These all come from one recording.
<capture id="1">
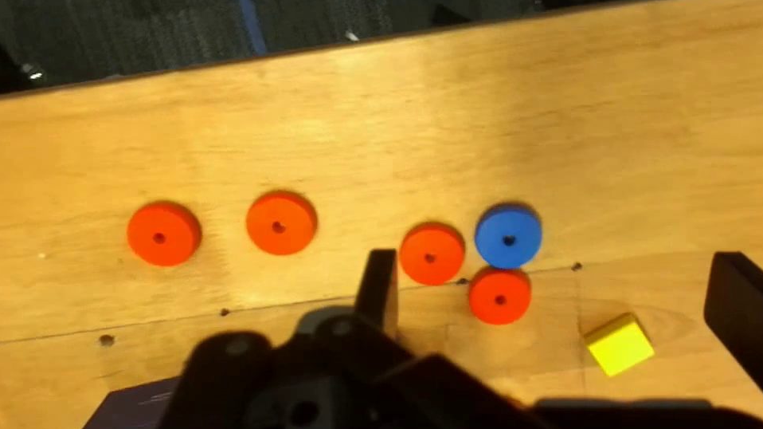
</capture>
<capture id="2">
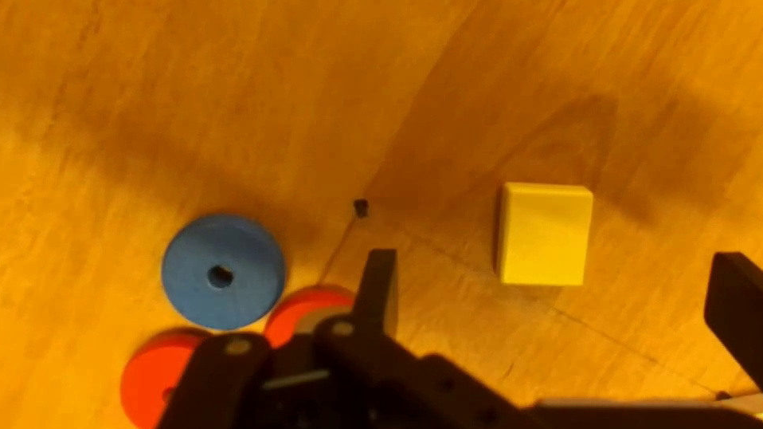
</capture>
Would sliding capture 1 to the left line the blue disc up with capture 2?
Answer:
Yes
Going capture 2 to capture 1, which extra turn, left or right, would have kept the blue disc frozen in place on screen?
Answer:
Right
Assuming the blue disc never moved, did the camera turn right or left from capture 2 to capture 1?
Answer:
Left
